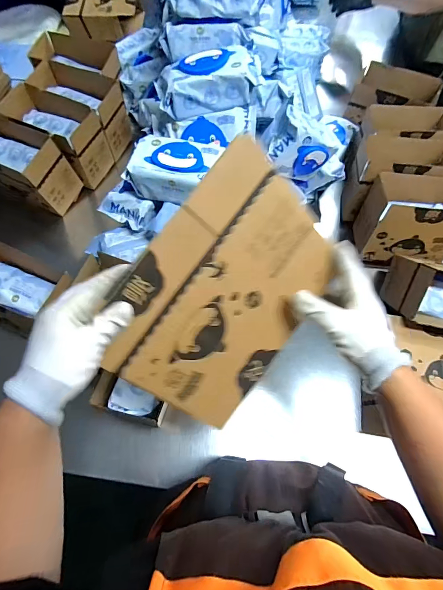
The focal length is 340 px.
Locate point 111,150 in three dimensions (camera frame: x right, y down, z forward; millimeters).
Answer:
(-276, -365, 852)

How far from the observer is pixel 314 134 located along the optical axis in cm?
65.1

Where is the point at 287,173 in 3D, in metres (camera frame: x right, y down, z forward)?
(0.139, -0.254, 0.710)

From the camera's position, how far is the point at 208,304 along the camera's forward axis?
0.38 m

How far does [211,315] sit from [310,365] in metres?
0.37

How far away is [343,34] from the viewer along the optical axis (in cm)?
179.3

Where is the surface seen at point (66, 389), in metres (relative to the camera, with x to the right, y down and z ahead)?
(-0.137, 0.083, 0.299)

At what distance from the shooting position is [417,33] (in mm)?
1172

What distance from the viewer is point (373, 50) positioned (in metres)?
1.24

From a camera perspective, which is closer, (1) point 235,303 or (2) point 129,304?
(2) point 129,304

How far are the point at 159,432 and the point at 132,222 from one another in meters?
0.41

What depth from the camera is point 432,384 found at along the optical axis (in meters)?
0.58

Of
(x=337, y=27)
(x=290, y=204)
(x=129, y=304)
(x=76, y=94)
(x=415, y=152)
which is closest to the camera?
(x=129, y=304)

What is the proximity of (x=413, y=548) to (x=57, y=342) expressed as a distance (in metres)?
0.33

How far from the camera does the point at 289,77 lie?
850 millimetres

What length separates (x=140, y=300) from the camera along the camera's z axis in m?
0.35

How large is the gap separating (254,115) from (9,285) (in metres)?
0.58

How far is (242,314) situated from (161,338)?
9.9cm

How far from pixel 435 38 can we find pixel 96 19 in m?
1.05

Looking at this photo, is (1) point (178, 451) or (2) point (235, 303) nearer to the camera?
(2) point (235, 303)

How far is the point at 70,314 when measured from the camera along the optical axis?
1.015 feet

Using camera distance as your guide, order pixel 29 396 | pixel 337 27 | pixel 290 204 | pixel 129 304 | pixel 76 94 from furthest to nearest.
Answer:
pixel 337 27 > pixel 76 94 > pixel 290 204 > pixel 129 304 > pixel 29 396
